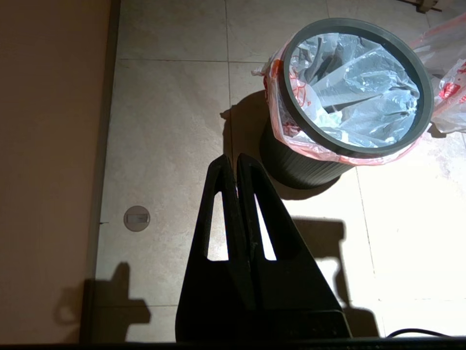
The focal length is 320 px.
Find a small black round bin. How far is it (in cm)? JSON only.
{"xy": [301, 171], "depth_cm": 63.6}
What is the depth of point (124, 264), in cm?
67.3
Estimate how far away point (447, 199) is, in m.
0.74
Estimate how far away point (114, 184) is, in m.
0.73
